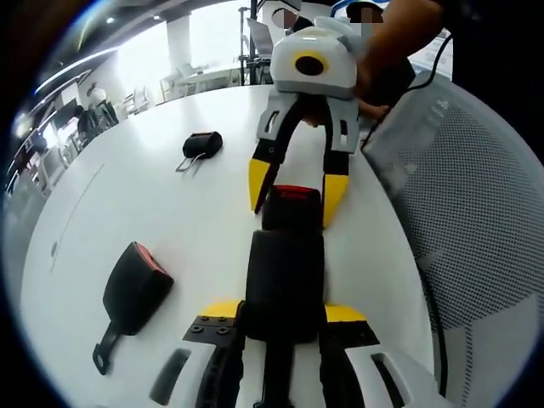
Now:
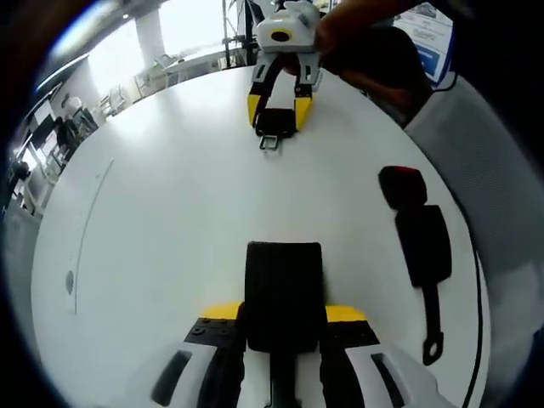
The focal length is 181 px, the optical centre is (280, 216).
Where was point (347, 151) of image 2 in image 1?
hidden
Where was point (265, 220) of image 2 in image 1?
[152, 225]
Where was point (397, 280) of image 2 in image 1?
hidden
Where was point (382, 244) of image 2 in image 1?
[235, 269]
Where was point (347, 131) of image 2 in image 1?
hidden
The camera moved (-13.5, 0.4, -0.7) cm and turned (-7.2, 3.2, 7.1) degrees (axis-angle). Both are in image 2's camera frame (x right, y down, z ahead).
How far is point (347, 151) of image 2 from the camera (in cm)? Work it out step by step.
Match in image 1: hidden, so can't triangulate
Depth by eye ≈ 20.8 cm
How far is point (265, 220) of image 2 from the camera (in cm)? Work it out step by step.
Match in image 1: (152, 225)
Lens distortion: too large to triangulate
Depth by eye ≈ 16.2 cm
